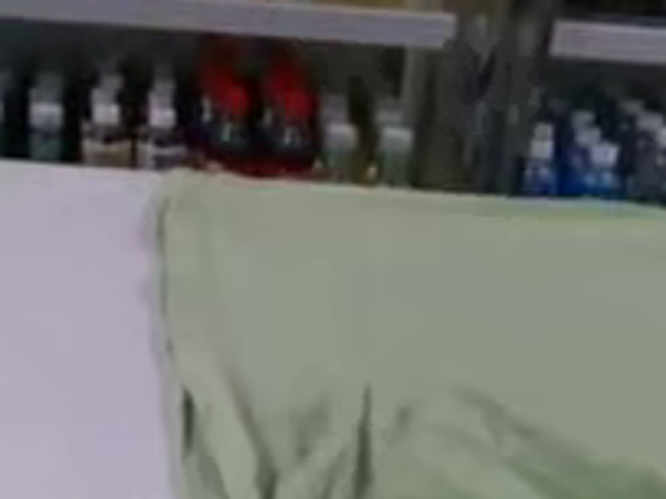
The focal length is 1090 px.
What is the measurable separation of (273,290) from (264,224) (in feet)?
0.204

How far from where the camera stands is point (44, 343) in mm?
351

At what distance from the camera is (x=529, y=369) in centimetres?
37.8

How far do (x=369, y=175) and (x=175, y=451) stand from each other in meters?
1.102

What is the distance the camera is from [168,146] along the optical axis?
1.310m

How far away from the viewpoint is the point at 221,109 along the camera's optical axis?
4.366 feet

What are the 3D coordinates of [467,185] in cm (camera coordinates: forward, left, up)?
(133.0, -15.7, 7.4)

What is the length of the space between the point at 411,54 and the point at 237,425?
3.770 ft

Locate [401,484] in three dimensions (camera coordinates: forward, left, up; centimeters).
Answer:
(30.6, -1.9, -6.7)

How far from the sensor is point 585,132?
1.466m

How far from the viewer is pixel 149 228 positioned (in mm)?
448

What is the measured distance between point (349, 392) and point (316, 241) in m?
0.115

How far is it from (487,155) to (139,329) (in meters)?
0.955

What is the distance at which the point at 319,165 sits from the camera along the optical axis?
1.374 metres

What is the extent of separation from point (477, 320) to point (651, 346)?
64mm

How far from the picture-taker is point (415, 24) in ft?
4.200

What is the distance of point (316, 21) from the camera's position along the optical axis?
126.8 centimetres

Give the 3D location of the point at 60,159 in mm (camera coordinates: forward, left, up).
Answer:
(1317, 337, 110)
